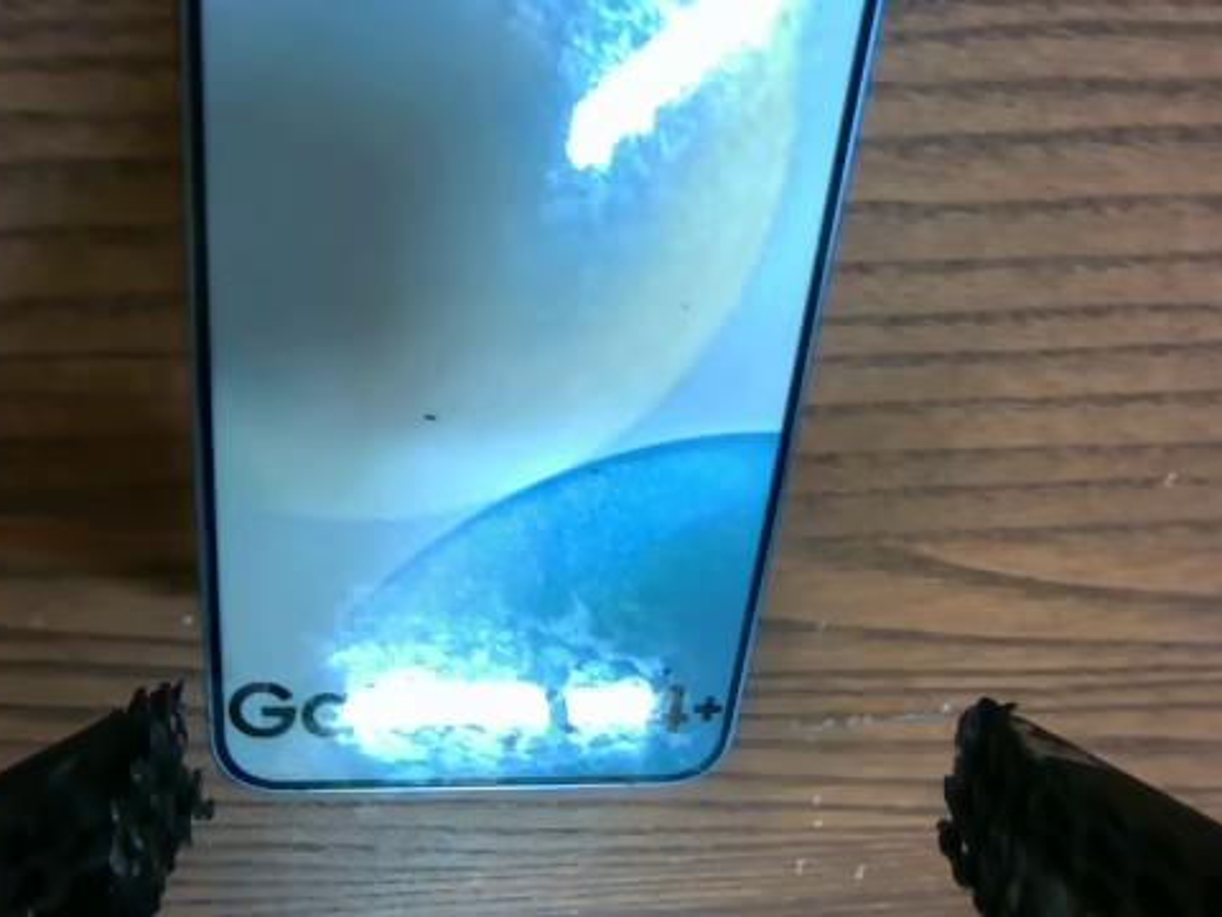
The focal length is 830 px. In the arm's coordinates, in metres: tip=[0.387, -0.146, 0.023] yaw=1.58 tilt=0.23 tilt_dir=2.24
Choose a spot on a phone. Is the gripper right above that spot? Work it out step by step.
Phone: pixel (518, 182)
Going straight down, the gripper lands at: (547, 662)
Error right in the image: about -0.003 m
Error up in the image: about 0.062 m
Image right, in the arm's axes = (cos(yaw), sin(yaw)) = (cos(1.58), sin(1.58)) = (-0.009, 1.000)
Image up, in the arm's axes = (-sin(yaw), cos(yaw)) = (-1.000, -0.009)
Move = error right * image right + error up * image up = -0.003 * (-0.009, 1.000) + 0.062 * (-1.000, -0.009) = (-0.062, -0.004) m
Goal = tip + move = (0.387, -0.146) + (-0.062, -0.004) = (0.325, -0.150) m
Distance to move = sqrt((-0.062)^2 + (-0.004)^2) = 0.062 m
Lined up (within 0.02 m)? 0.062 >= 0.02, so no
